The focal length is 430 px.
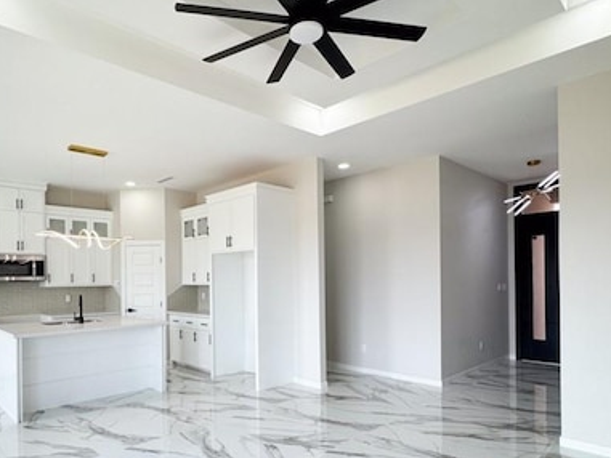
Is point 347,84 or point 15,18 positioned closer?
point 15,18

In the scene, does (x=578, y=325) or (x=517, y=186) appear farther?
(x=517, y=186)

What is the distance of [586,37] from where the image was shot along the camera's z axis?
10.9 feet

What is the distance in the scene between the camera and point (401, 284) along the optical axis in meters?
5.90

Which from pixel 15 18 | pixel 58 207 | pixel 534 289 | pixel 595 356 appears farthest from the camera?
pixel 534 289

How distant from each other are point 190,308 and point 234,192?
8.12 feet

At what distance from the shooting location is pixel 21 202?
5555 mm

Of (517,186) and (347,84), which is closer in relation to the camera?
(347,84)

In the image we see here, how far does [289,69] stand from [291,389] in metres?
3.48

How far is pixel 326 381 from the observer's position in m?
5.31

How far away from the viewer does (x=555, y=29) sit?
11.3ft

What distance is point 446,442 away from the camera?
3570 mm

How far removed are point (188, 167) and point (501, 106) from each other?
346 cm

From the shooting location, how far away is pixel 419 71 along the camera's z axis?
12.6 feet

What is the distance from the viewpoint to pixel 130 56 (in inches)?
121

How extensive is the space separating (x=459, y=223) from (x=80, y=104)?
480 cm

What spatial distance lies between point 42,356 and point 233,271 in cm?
264

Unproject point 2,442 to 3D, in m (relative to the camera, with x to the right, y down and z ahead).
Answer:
(-2.48, 1.75, 3.02)

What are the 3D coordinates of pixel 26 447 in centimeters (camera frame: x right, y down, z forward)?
(-221, 174, 296)

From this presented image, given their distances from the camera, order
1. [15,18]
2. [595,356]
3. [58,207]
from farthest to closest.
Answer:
[58,207] > [595,356] > [15,18]

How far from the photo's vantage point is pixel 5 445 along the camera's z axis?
2.97 metres

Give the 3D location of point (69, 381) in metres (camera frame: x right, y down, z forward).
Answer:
(-2.47, 1.60, 4.05)

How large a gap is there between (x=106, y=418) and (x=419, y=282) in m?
4.01
